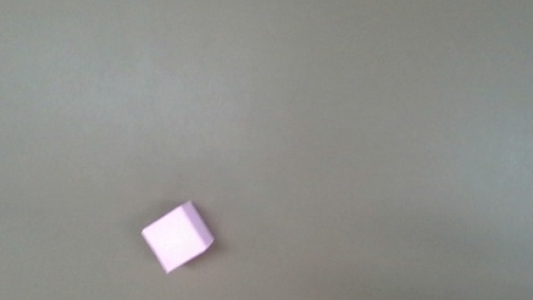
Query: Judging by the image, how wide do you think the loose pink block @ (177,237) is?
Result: I'd put it at 7.8 centimeters.
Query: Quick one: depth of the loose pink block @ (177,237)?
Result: It's roughly 58.3 centimeters from the lens.
